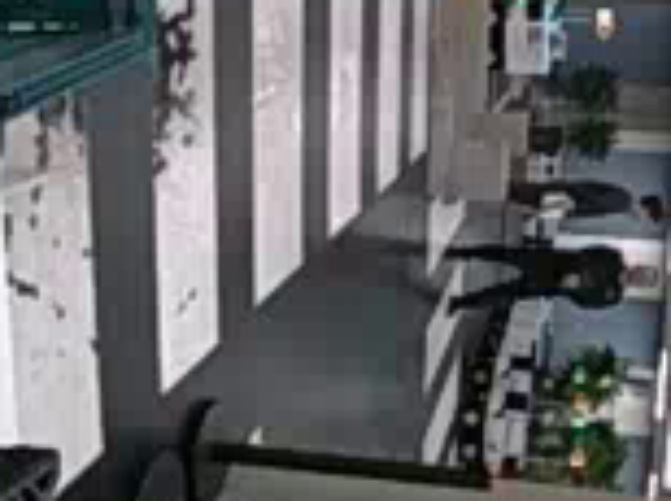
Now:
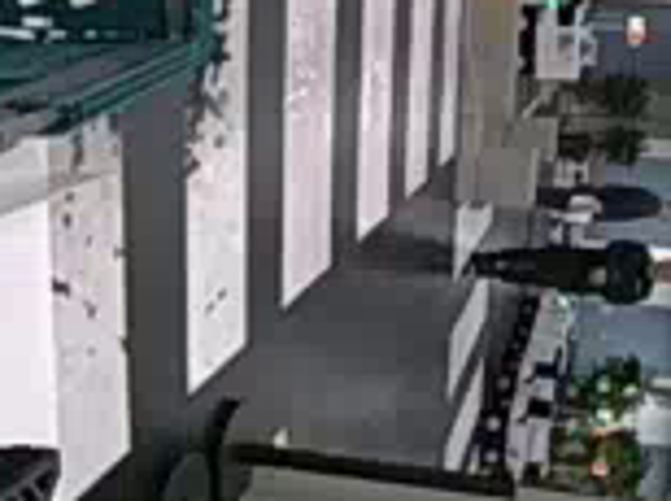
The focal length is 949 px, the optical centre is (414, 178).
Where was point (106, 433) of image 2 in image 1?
[77, 434]
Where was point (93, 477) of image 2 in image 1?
[69, 477]
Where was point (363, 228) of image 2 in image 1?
[335, 226]
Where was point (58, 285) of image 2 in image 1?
[24, 286]
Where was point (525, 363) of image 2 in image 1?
[501, 357]
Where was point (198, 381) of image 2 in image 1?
[171, 380]
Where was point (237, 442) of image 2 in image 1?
[212, 441]
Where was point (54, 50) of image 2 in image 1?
out of view
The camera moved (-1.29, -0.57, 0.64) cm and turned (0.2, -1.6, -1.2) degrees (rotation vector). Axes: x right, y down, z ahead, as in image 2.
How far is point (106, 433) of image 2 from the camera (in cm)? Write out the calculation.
Same point in image 1: (77, 434)
Lens distortion: small
Without the rotation = (77, 434) rotated by (-0.2, 1.6, 1.2) degrees = (101, 428)
Parallax in x = 101 - 106 = -5 px, too small to triangulate
Depth by eye ≈ 218.5 cm
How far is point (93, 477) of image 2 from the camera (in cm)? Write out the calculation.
Same point in image 1: (69, 477)
Lens distortion: small
Without the rotation = (69, 477) rotated by (-0.2, 1.6, 1.2) degrees = (92, 471)
Parallax in y = 471 - 477 = -6 px, too small to triangulate
Depth by eye ≈ 214.3 cm
